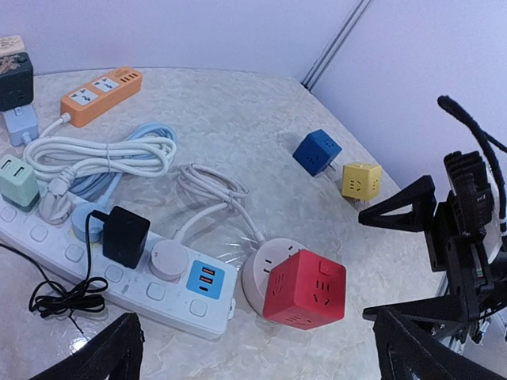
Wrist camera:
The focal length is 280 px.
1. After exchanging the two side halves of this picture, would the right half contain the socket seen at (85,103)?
Yes.
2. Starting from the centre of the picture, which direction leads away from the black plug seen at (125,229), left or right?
Right.
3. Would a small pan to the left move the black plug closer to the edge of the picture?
No.
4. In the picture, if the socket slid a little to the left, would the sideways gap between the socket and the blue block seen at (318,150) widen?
Yes.
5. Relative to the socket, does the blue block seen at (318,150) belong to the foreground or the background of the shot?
The background.
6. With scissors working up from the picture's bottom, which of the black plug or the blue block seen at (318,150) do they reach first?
The black plug.
